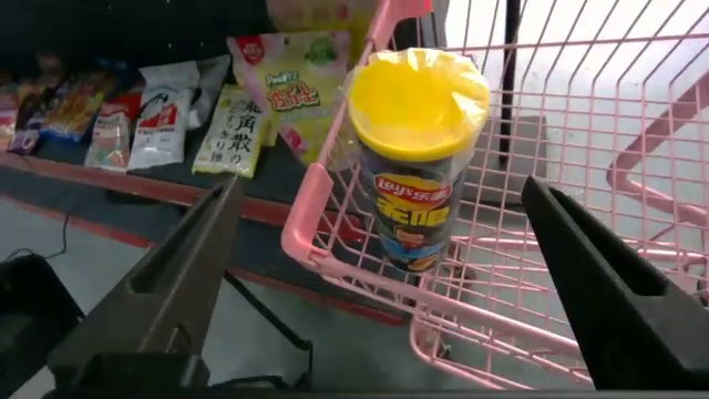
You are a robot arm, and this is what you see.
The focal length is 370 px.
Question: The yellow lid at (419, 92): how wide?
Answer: 67mm

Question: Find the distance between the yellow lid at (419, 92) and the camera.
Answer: 179mm

